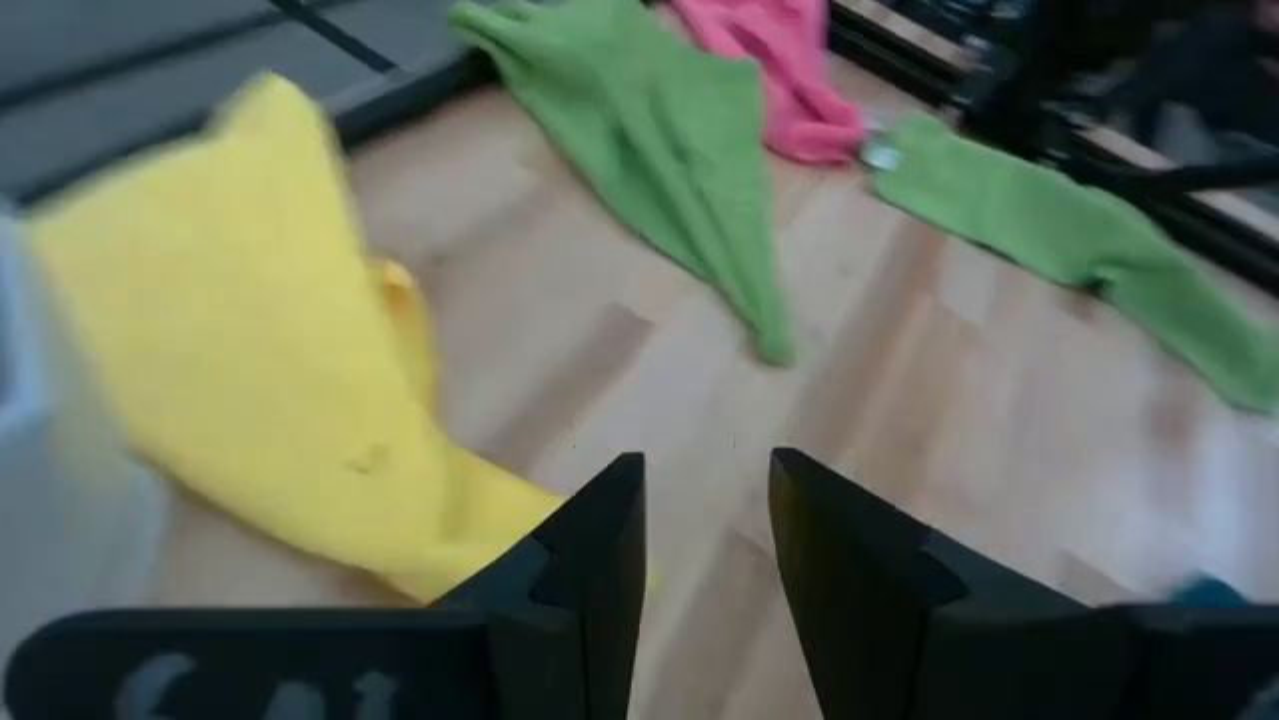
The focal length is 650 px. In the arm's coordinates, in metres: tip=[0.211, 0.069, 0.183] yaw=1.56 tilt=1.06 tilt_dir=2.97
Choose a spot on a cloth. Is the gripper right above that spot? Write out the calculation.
Cloth: pixel (254, 339)
Spot straight below the gripper: (533, 716)
Error right in the image ≈ -0.147 m
Error up in the image ≈ 0.139 m
Image right, in the arm's axes = (cos(yaw), sin(yaw)) = (cos(1.56), sin(1.56)) = (0.011, 1.000)
Image up, in the arm's axes = (-sin(yaw), cos(yaw)) = (-1.000, 0.011)
Move = error right × image right + error up × image up = -0.147 × (0.011, 1.000) + 0.139 × (-1.000, 0.011) = (-0.141, -0.145) m
New position = tip + move = (0.211, 0.069) + (-0.141, -0.145) = (0.070, -0.076) m
Length of the move = √((-0.141)² + (-0.145)²) = 0.202 m
Lined up (within 0.02 m)? 0.202 ≥ 0.02, so no
